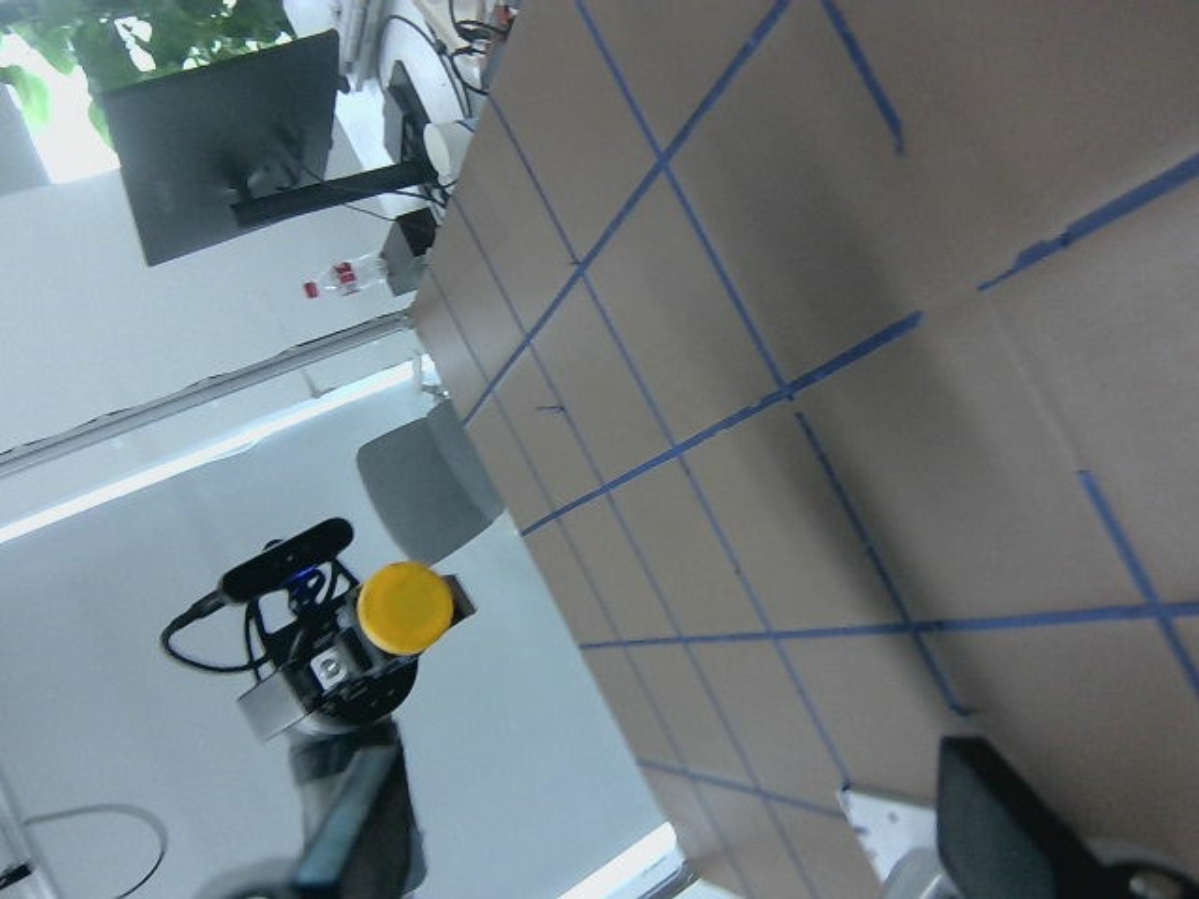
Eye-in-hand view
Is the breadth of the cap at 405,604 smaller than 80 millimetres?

Yes.

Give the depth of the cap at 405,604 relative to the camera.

40.8 centimetres.

